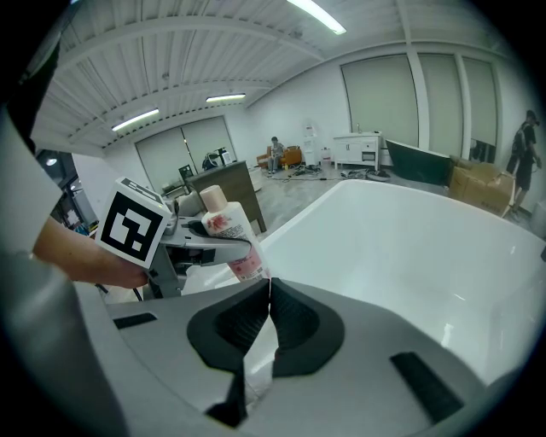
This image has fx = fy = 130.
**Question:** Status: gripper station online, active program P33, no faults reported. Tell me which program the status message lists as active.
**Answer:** The active program is P33.

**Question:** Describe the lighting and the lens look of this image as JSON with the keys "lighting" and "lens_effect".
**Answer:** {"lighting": "bright indoor light from ceiling fixtures", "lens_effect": "wide fisheye distortion with dark corners"}

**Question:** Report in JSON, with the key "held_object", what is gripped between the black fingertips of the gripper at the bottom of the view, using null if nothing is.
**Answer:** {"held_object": null}

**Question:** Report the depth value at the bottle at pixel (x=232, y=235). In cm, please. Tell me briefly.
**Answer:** It's roughly 18.8 centimeters from the lens.

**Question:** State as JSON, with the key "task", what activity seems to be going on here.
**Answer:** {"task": "handling a toiletry-style bottle beside a white bathtub with hand-held grippers"}

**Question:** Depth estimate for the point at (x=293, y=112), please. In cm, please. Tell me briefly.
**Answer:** 327.9 centimeters or so.

